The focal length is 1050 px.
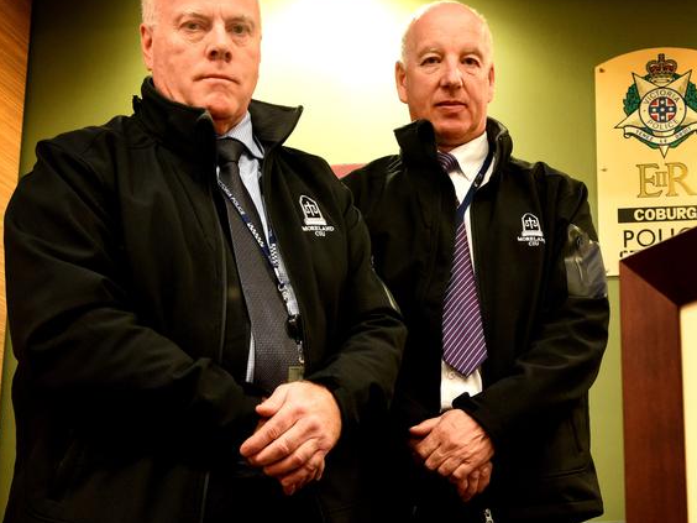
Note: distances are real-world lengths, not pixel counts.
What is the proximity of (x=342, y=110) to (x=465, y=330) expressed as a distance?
189cm

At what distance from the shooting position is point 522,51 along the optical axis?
365 centimetres

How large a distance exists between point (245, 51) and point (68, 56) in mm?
2301

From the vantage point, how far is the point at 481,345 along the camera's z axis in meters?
1.95

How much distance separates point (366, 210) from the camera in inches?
85.0

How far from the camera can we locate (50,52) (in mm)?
3951

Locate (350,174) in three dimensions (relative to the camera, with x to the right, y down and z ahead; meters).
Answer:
(0.00, -0.19, 2.27)

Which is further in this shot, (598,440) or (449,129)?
(598,440)

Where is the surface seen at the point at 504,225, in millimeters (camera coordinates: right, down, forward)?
(306, -70, 2044)

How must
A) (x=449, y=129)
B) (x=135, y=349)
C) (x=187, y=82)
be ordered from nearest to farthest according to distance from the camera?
(x=135, y=349)
(x=187, y=82)
(x=449, y=129)

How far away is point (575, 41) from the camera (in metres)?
3.62

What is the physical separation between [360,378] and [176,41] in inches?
27.1

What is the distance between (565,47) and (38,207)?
2521 mm

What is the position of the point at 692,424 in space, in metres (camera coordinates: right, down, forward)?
(0.30, 0.14, 0.91)

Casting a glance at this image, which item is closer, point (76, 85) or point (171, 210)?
point (171, 210)

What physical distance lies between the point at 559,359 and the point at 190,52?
2.80 ft

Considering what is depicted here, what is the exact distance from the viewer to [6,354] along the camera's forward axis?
370 cm

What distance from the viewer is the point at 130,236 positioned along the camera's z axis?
1527mm

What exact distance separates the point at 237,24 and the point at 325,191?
1.10 feet

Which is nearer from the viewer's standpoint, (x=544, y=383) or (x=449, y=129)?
(x=544, y=383)

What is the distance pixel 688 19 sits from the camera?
11.6 ft

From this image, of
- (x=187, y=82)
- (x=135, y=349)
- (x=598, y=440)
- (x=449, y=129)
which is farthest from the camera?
(x=598, y=440)

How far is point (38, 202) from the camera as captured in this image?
1520mm
